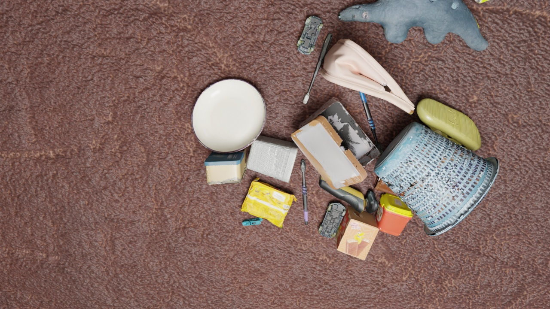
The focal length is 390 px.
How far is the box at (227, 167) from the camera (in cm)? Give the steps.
Edges: (204, 164), (246, 164)
Real span ≈ 10.2 cm
Span in the image = 246 - 204 = 42 px
Distance from the camera = focal length × real span / span in the image = 390 × 10.2 / 42 = 94.7 cm
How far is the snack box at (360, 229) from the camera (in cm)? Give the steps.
Edges: (366, 212), (349, 255)
Real span ≈ 12.1 cm
Span in the image = √((366 - 349)² + (255 - 212)²) = 46 px
Distance from the camera = focal length × real span / span in the image = 390 × 12.1 / 46 = 102.6 cm
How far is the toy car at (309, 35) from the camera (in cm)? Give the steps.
Edges: (317, 16), (302, 53)
Real span ≈ 9.6 cm
Span in the image = √((317 - 302)² + (53 - 16)²) = 40 px
Distance from the camera = focal length × real span / span in the image = 390 × 9.6 / 40 = 93.6 cm
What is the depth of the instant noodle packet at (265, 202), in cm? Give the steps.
Edges: (247, 193), (287, 212)
Real span ≈ 12.0 cm
Span in the image = √((287 - 247)² + (212 - 193)²) = 44 px
Distance from the camera = focal length × real span / span in the image = 390 × 12.0 / 44 = 106.4 cm
